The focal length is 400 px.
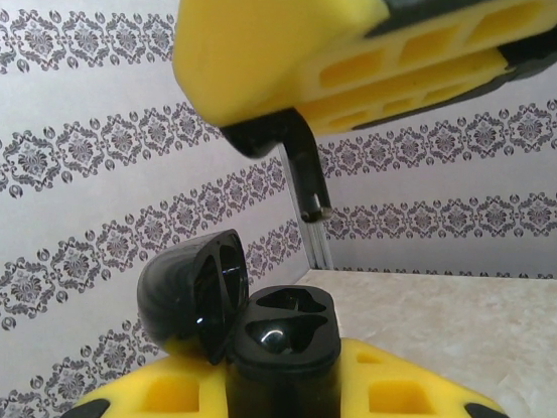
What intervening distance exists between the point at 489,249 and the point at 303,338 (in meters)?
0.671

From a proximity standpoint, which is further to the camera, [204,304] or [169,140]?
[169,140]

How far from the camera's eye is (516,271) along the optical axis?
63.6 centimetres

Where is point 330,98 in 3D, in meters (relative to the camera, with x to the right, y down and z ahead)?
(0.010, -0.021, 0.077)

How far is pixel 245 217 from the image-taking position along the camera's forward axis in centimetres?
72.6

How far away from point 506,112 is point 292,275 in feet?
1.566

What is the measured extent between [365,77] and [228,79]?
22 mm

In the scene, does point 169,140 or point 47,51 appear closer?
point 47,51

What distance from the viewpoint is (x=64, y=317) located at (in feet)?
1.570

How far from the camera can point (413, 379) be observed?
0.223ft

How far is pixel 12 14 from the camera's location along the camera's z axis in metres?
0.460

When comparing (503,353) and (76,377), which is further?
(76,377)

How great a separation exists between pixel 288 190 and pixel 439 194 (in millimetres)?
297

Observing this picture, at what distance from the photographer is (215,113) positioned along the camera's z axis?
0.069 m

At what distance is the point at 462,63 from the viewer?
0.237ft

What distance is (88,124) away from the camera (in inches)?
20.39

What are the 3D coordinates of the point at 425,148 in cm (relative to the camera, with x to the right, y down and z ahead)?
(24.6, -10.1, 66.1)
